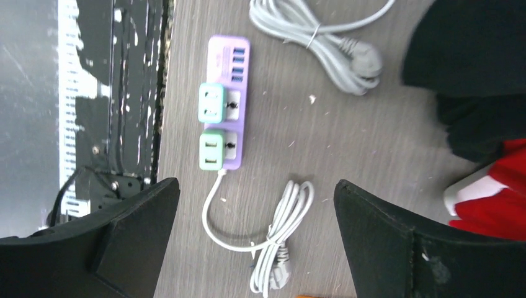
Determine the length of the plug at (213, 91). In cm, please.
4.1
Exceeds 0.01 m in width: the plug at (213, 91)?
Yes
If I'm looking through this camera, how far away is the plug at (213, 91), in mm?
276
